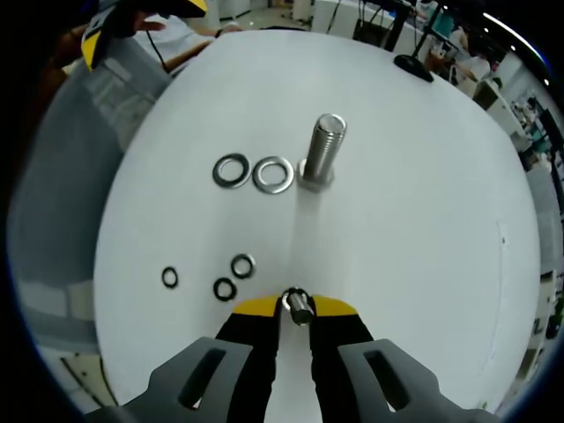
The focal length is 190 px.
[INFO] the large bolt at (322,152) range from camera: 4 inches
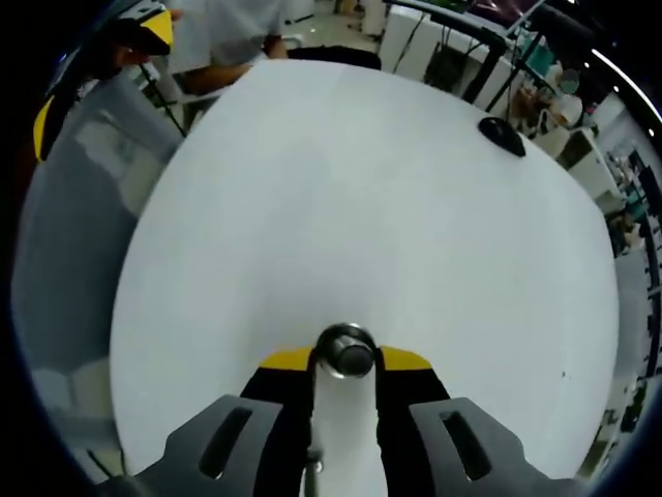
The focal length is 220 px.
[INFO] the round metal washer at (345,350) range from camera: 4 inches
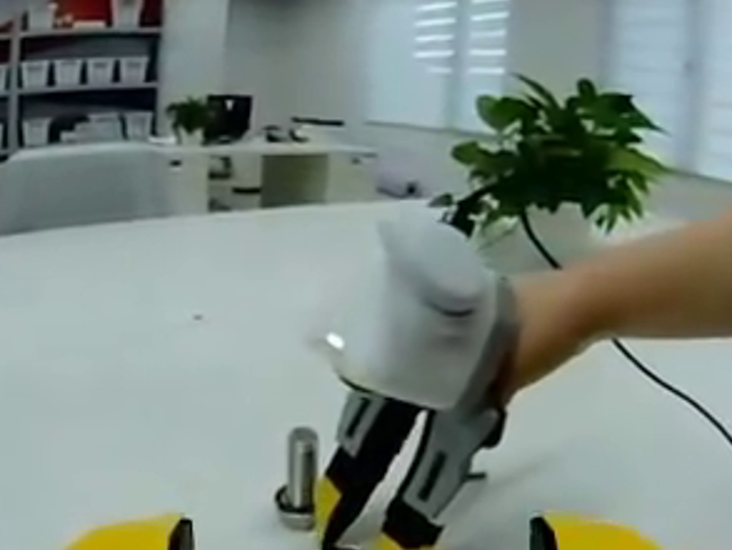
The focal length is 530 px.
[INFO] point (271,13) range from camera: 194 inches
